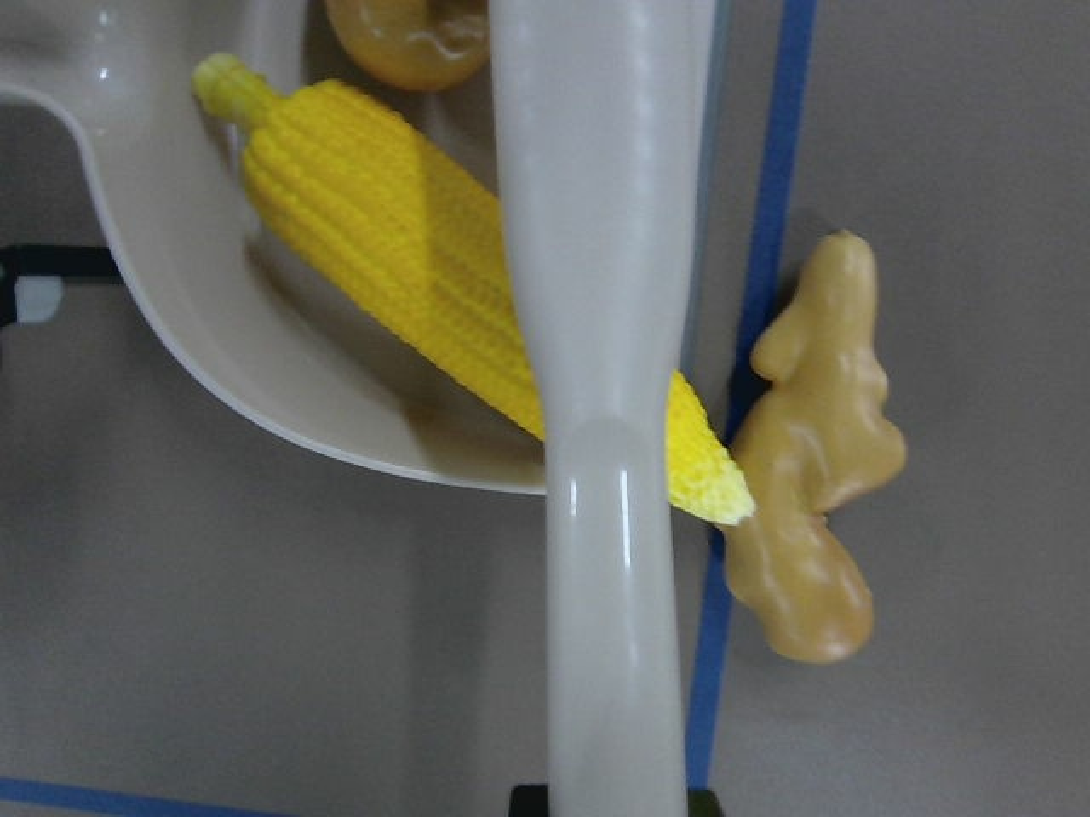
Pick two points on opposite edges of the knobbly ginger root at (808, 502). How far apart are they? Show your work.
Actual span ~ 13.1 cm
Edge pixels: (779, 653), (859, 239)
Span in pixels = sqrt((859 - 779)**2 + (653 - 239)**2) = 422 px
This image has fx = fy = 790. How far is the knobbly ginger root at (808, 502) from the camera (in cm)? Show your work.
Distance from the camera = focal length * actual span / span in pixels = 790 * 13.1 / 422 = 24.5 cm
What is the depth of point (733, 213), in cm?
25.5
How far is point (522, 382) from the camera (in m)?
0.22
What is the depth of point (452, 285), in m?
0.21
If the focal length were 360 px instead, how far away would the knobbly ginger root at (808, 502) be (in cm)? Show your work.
Distance from the camera = focal length * actual span / span in pixels = 360 * 13.1 / 422 = 11.2 cm
